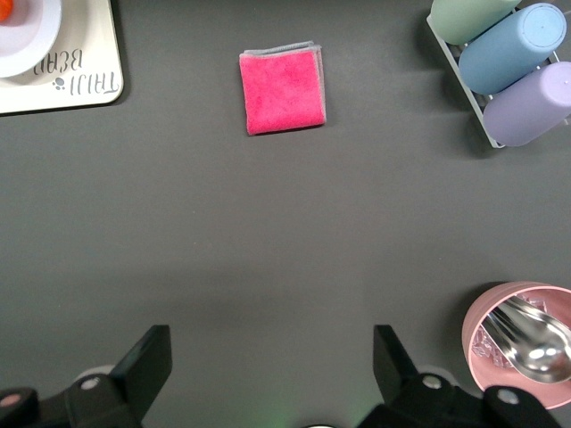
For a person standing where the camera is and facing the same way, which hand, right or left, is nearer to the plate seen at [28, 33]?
Left.
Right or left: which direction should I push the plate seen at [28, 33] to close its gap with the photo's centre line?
Right.
